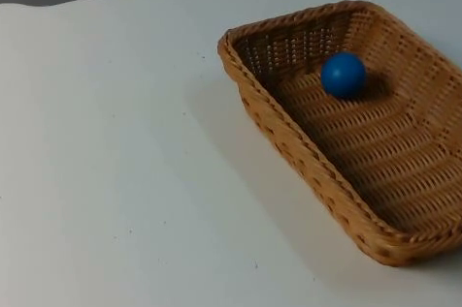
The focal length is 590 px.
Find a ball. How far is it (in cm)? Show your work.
Location: (343, 73)
Edges: (344, 51), (344, 100)
Size in the image = 100 − 51 = 49 px
True size ≈ 5.0 cm
Distance = focal length × true size / size in the image = 590 × 5.0 / 49 = 60.2 cm
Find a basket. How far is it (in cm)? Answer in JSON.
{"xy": [277, 124], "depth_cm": 53.6}
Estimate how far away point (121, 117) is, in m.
0.610
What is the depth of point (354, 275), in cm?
48.6
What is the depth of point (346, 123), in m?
0.608
